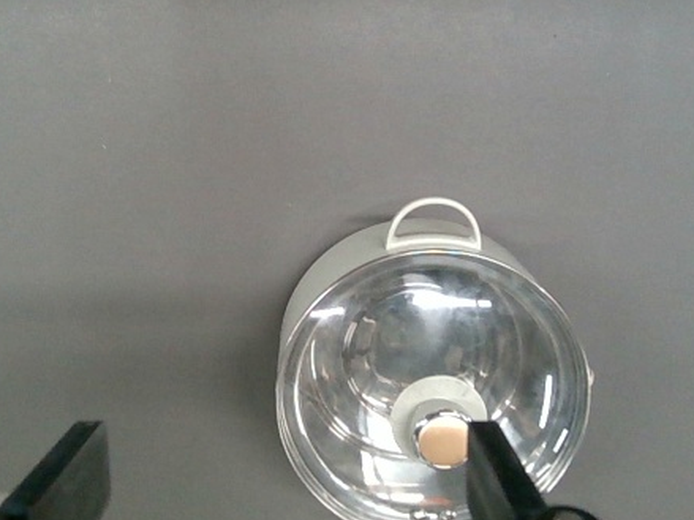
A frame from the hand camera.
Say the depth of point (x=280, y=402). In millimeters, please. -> 482 mm
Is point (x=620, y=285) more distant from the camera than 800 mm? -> no
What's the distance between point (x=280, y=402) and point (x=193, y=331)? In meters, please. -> 0.153 m
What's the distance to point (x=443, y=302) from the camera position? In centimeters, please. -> 54.3 cm
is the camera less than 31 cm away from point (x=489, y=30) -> no
